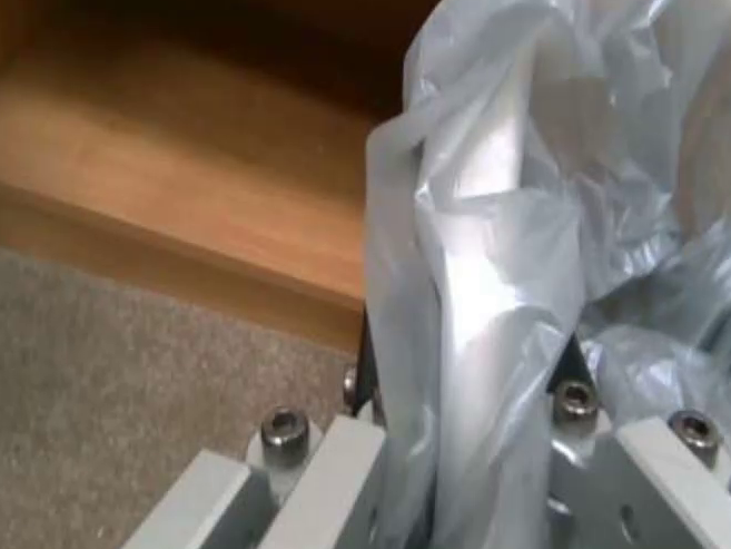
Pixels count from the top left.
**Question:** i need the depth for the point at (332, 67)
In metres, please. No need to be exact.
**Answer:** 0.58 metres

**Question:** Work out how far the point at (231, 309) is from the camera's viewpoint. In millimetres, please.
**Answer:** 453 millimetres

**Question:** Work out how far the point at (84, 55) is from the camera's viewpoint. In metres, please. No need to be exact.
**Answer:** 0.49 metres

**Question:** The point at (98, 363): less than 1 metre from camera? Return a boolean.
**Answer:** true

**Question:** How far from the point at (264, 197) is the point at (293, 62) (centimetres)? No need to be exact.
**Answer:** 16 centimetres

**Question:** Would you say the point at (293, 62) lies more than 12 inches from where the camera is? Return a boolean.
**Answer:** true

